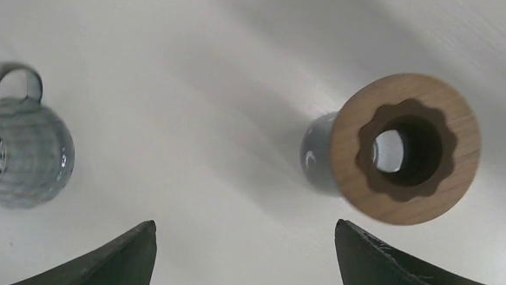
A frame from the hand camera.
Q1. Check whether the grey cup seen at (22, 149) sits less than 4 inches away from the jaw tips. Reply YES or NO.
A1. NO

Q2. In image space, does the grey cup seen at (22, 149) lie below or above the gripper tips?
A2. Above

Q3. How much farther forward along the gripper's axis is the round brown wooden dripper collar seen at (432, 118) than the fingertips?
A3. 0.092 metres

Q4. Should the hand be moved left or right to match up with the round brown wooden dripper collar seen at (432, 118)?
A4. Right

